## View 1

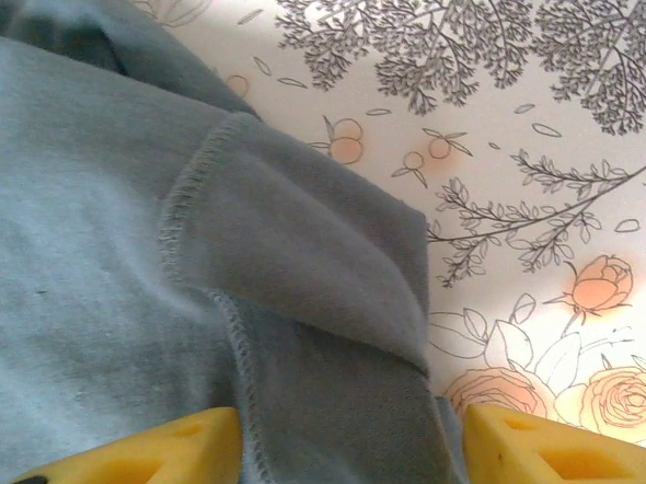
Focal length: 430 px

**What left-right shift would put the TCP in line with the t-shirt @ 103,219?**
left by 0.054 m

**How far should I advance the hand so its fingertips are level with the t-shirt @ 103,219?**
0.019 m

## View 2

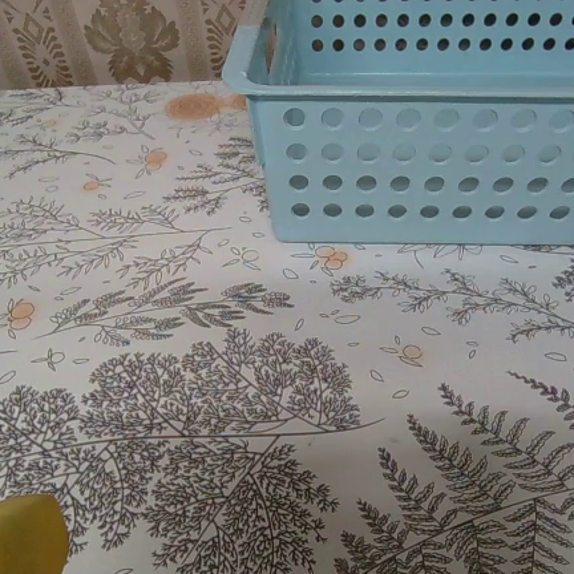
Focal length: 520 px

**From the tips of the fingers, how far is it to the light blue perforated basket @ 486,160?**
0.173 m

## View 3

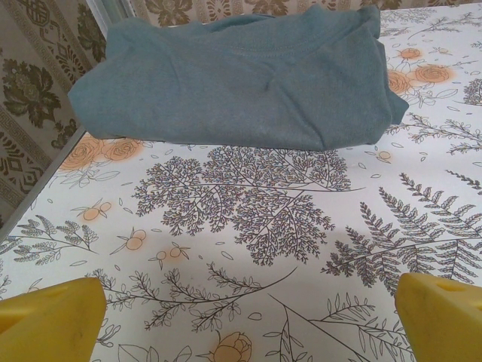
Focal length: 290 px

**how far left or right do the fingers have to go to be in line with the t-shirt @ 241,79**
left by 0.004 m

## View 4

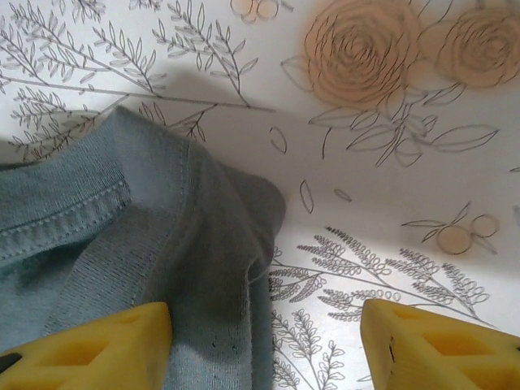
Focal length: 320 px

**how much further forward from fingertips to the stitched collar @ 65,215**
0.037 m

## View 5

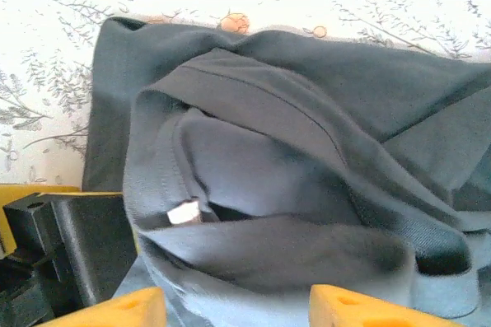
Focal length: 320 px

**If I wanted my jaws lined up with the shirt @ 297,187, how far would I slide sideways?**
right by 0.033 m

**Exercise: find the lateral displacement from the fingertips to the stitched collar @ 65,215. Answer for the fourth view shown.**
left by 0.077 m

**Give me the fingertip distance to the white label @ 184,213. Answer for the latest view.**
0.059 m

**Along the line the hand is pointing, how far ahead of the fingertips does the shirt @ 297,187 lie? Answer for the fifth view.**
0.082 m

